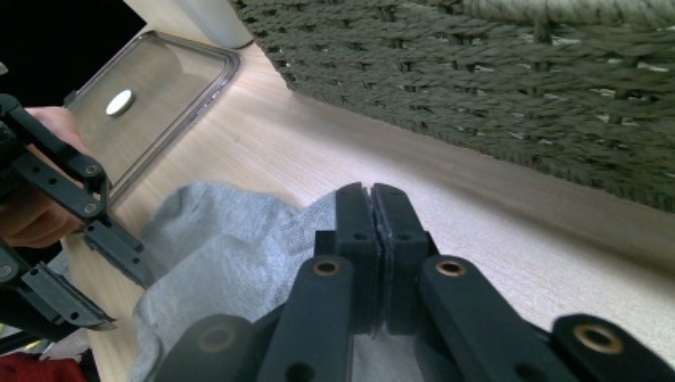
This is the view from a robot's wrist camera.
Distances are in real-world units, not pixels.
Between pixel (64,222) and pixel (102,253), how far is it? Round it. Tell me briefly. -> I get 3 in.
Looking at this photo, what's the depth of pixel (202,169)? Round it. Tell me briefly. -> The depth is 10 in.
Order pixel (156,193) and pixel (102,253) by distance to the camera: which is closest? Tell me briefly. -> Pixel (102,253) is nearer.
